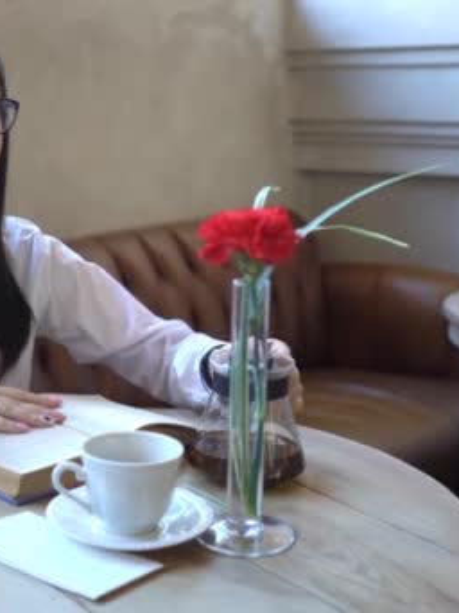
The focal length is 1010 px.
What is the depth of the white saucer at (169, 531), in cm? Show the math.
Edge pixels: (46, 518), (215, 518)
Actual span ~ 16.6 cm
Span in the image = 215 - 46 = 169 px
Depth = focal length * actual span / span in the image = 1010 * 16.6 / 169 = 99.2 cm
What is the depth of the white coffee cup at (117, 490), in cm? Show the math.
Edge pixels: (51, 476), (179, 476)
Actual span ~ 12.1 cm
Span in the image = 179 - 51 = 128 px
Depth = focal length * actual span / span in the image = 1010 * 12.1 / 128 = 95.5 cm
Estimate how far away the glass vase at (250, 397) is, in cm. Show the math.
Edge pixels: (234, 279), (262, 557)
Actual span ~ 26.0 cm
Span in the image = sqrt((262 - 234)**2 + (557 - 279)**2) = 279 px
Depth = focal length * actual span / span in the image = 1010 * 26.0 / 279 = 94.1 cm
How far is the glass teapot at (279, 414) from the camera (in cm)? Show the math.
Edge pixels: (269, 359), (269, 486)
Actual span ~ 13.9 cm
Span in the image = 486 - 359 = 127 px
Depth = focal length * actual span / span in the image = 1010 * 13.9 / 127 = 110.5 cm
